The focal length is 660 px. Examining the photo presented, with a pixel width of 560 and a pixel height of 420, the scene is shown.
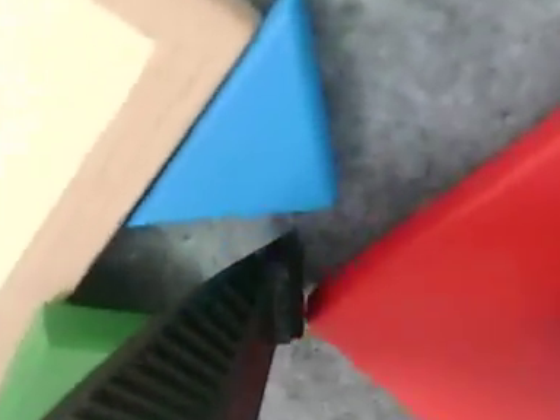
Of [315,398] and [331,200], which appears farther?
[315,398]

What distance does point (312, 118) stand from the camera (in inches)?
3.94

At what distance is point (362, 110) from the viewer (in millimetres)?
103

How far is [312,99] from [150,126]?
0.96 inches

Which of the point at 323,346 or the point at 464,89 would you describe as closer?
the point at 464,89

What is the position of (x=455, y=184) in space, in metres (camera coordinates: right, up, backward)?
(0.029, 0.004, -0.108)

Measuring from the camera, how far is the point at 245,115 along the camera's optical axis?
0.10 metres

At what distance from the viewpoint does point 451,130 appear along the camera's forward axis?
103 millimetres

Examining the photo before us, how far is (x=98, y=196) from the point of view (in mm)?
106

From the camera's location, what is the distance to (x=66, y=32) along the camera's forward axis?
0.10 meters

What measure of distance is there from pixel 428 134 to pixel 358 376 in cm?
5.5

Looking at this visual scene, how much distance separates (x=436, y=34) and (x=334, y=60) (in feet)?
0.05

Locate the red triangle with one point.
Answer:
[506, 244]

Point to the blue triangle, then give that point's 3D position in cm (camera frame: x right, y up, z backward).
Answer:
(251,148), at (-0.4, 1.0, -10.4)

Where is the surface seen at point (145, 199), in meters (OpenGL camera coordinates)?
(-0.022, 0.002, -0.111)

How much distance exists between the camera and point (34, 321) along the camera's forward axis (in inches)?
4.79

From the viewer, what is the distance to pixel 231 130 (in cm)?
10.2
